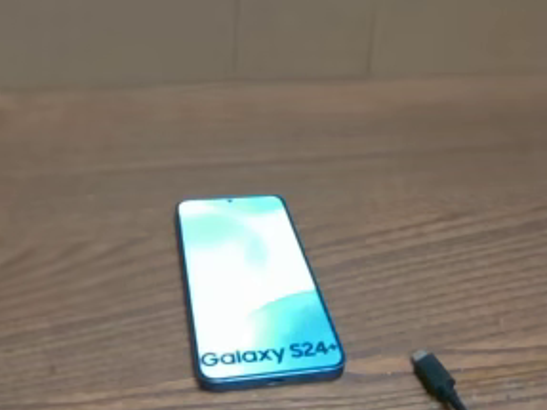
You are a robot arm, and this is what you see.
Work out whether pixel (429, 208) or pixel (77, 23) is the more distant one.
Pixel (77, 23)
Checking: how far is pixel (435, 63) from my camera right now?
About 673 millimetres
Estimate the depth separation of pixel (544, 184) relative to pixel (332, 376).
About 180 millimetres
